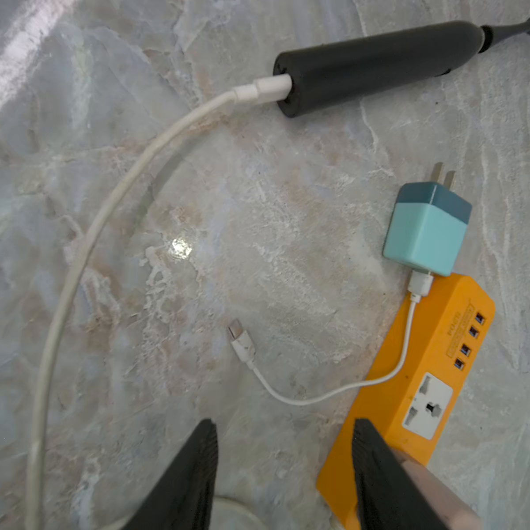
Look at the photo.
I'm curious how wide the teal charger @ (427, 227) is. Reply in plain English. Maybe 1.8 in.
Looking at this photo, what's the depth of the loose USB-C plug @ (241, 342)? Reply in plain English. 6.0 in or so.
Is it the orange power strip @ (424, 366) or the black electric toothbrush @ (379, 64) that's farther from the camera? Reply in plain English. The farther one is the orange power strip.
